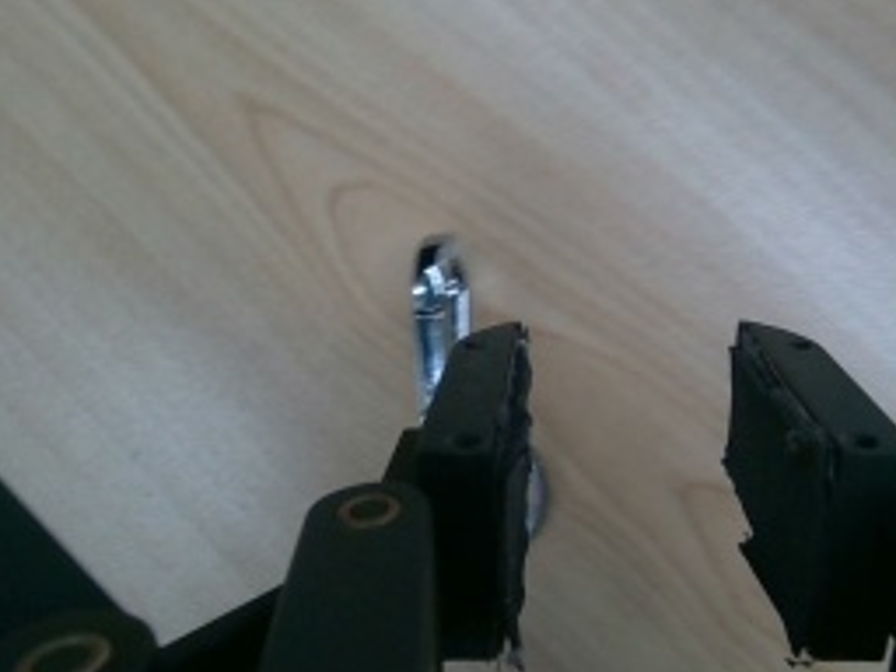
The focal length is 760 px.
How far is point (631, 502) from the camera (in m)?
0.159
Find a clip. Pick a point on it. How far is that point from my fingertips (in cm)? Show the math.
Where the fingertips would meet: pixel (625, 386), depth: about 11.2 cm
Clip: pixel (435, 313), depth: about 16.2 cm
Forward = object depth - fingertip depth = 16.2 - 11.2 = 5.0 cm
Right of the fingertips: about -3.6 cm
Down from the fingertips: about -1.3 cm
Total distance = sqrt(forward^2 + right^2 + down^2) = sqrt(5.0^2 + (-3.6)^2 + (-1.3)^2) = 6.3 cm
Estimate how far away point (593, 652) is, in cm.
15.8
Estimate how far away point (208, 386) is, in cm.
16.8
